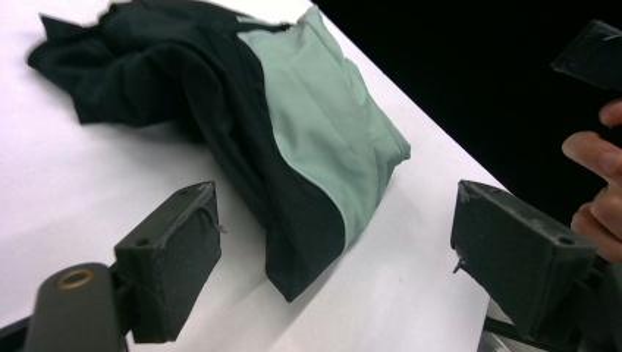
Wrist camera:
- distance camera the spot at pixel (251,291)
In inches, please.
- The spot at pixel (251,291) sits about 7.0 inches away.
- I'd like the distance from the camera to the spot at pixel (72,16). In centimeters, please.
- I'd say 23.1 centimeters.
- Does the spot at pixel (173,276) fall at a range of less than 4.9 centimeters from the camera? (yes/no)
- no
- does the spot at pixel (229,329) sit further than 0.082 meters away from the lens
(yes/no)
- yes
